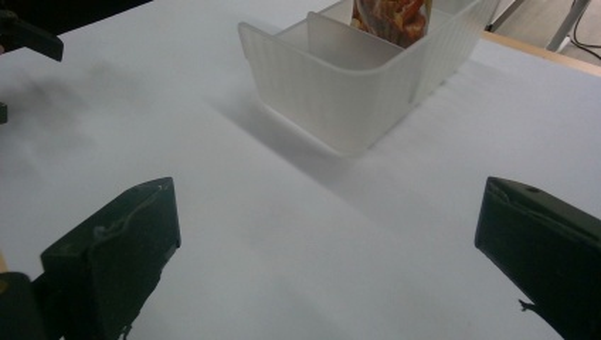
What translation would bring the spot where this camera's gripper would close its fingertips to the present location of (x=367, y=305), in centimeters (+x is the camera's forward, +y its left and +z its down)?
(8.0, -3.4, 7.8)

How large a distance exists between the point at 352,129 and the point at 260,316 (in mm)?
145

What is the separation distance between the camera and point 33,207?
0.831ft

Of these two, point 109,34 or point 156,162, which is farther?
point 109,34

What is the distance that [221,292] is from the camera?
0.665 ft

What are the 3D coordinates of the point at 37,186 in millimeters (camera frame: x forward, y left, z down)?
(267, 229, 15)

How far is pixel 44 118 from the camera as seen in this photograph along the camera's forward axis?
1.065 feet

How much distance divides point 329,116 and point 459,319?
0.522 ft

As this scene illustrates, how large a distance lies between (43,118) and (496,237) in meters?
0.41

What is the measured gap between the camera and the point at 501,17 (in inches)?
61.94

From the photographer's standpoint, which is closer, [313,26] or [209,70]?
[313,26]

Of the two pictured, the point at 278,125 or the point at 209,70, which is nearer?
the point at 278,125

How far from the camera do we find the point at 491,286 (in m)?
0.19

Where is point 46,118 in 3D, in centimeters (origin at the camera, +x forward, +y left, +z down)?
(32.4, 27.0, -5.5)

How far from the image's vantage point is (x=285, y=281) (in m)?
0.20

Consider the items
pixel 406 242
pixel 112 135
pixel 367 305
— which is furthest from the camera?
pixel 112 135

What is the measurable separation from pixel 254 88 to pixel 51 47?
0.20 metres

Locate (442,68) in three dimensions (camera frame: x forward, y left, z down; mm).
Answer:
(286, -133, -94)

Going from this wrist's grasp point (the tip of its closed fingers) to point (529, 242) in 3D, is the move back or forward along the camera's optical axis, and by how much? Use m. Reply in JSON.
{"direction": "back", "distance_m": 0.041}

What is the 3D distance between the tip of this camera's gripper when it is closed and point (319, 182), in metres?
0.14

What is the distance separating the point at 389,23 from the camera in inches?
10.52

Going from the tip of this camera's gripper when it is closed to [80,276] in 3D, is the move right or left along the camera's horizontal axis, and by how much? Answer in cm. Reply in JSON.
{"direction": "left", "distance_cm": 4.8}

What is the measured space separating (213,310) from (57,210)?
0.16m

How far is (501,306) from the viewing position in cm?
18.6

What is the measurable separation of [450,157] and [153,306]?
9.82 inches

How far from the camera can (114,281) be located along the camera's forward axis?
0.06 m

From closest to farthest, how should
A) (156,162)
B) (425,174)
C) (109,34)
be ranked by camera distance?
(425,174), (156,162), (109,34)
